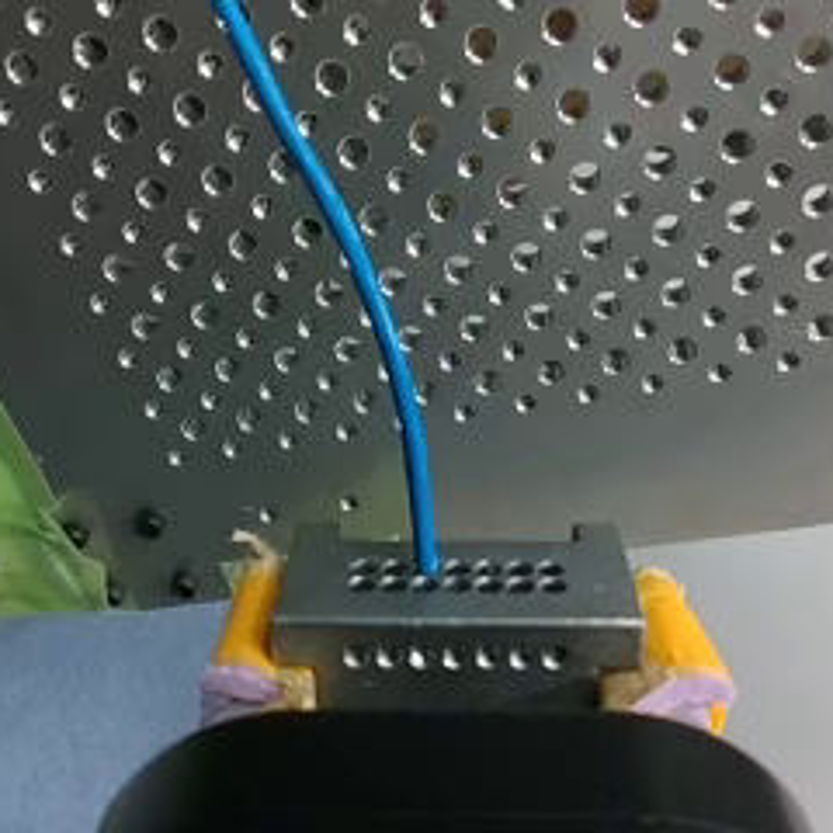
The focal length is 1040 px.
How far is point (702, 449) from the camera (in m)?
0.334
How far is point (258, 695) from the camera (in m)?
0.110
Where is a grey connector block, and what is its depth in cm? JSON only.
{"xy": [452, 602], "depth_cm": 11.4}
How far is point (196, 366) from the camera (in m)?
0.328
